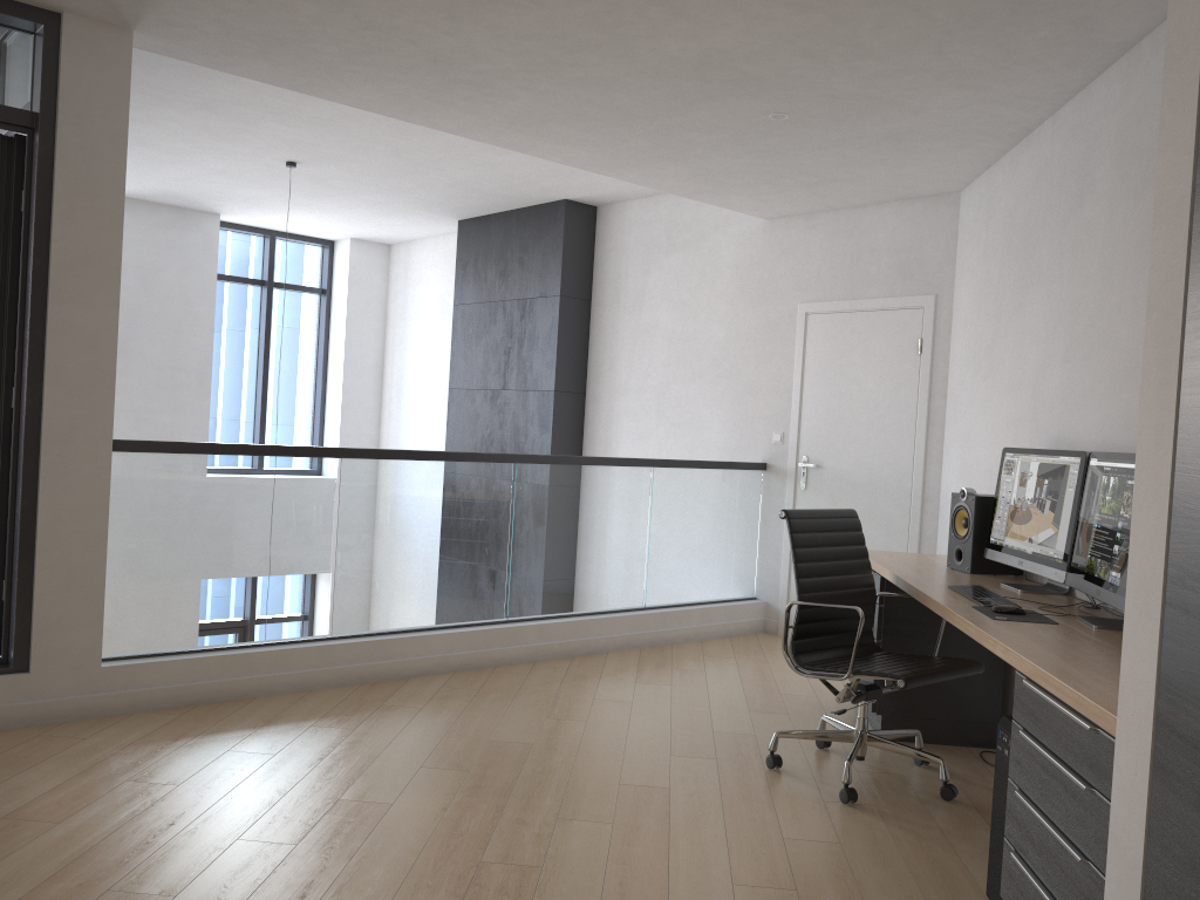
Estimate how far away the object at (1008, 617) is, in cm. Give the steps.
Endpoints: (979, 611), (1054, 620)
Actual size ≈ 24.1 cm
Size in pixels = √((1054 − 979)² + (620 − 611)²) = 76 px
Focal length ≈ 1040 px
Distance = focal length × actual size ÷ size in pixels = 1040 × 24.1 ÷ 76 = 329.8 cm
